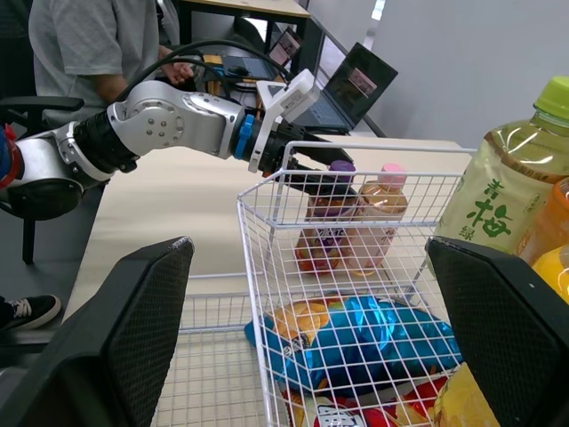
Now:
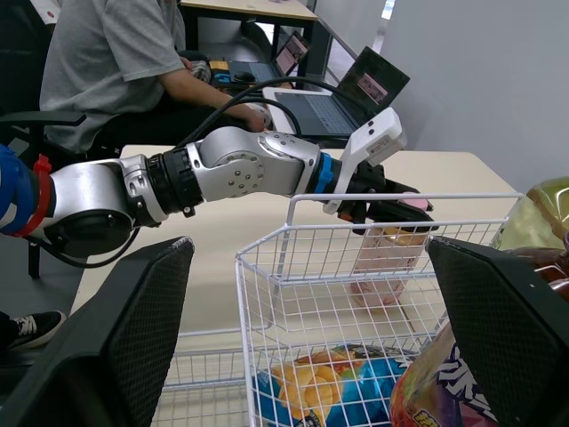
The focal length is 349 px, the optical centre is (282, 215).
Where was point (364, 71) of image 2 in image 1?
[354, 66]
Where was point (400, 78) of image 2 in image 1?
[389, 73]
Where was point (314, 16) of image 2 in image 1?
[306, 13]
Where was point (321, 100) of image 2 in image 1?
hidden
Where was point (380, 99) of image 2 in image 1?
[370, 92]
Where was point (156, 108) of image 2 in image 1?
hidden
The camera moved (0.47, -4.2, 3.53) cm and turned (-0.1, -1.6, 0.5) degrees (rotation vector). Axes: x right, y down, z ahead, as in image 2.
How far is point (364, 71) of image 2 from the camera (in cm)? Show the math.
In image 1: (354, 66)
Lens distortion: small
Without the rotation = (354, 66) rotated by (0.1, 1.6, -0.5) degrees = (363, 64)
Disparity in y = 64 - 71 = -7 px, too small to triangulate
Depth ≈ 116.0 cm
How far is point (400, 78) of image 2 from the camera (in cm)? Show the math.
In image 1: (389, 73)
Lens distortion: small
Without the rotation = (389, 73) rotated by (0.1, 1.6, -0.5) degrees = (399, 70)
Disparity in y = 70 - 78 = -8 px, too small to triangulate
Depth ≈ 104.3 cm
